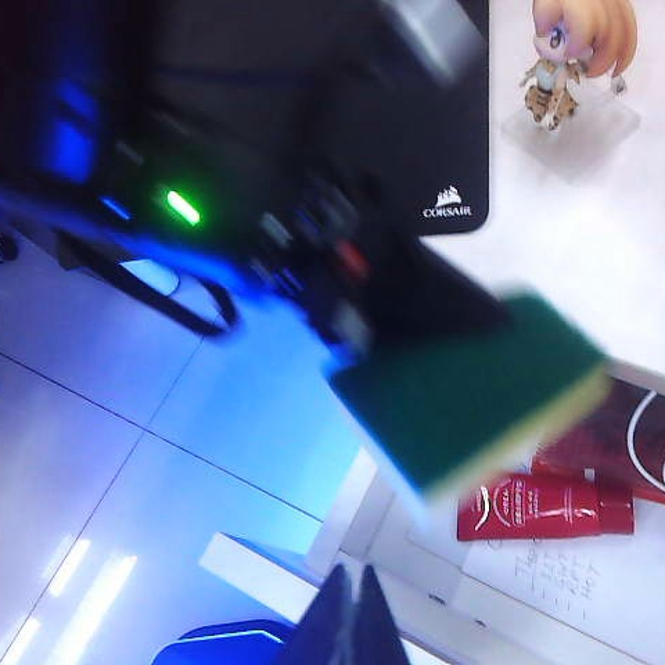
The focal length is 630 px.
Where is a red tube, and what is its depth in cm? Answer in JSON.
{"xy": [524, 506], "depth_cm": 44.5}
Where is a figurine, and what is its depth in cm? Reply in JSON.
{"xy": [586, 38], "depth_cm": 31.7}
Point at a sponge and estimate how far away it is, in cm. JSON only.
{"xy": [453, 409], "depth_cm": 24.5}
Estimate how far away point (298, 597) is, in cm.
34.1
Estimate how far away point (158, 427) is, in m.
1.216
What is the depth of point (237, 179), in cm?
21.6
